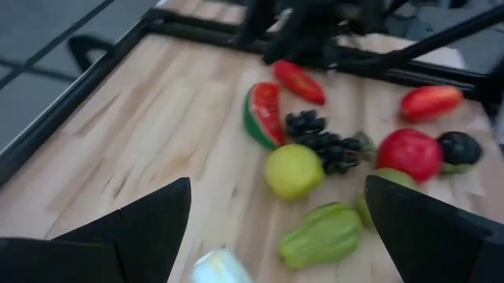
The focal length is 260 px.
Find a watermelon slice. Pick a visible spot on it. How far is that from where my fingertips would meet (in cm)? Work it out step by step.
Where the fingertips would meet: pixel (278, 188), depth ≈ 11.0 cm
Watermelon slice: pixel (263, 124), depth ≈ 39.5 cm
Ahead = object depth - fingertip depth = 39.5 - 11.0 = 28.5 cm
Right of the fingertips ≈ 0.4 cm
Down from the fingertips ≈ -4.9 cm
Straight-line distance = sqrt(ahead^2 + right^2 + down^2) = sqrt(28.5^2 + 0.4^2 + (-4.9)^2) = 28.9 cm
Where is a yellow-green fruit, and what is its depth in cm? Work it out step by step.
Location: (293, 170)
Opposite edges: (270, 187), (315, 154)
Span in pixels = sqrt((315 - 270)^2 + (187 - 154)^2) = 56 px
Physical span ≈ 7.3 cm
Distance from the camera = focal length * physical span / span in pixels = 260 * 7.3 / 56 = 33.9 cm
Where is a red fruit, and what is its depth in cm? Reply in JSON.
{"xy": [410, 153], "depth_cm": 34.4}
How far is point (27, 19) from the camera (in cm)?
209.8
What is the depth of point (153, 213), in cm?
7.5
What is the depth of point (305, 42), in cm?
26.4
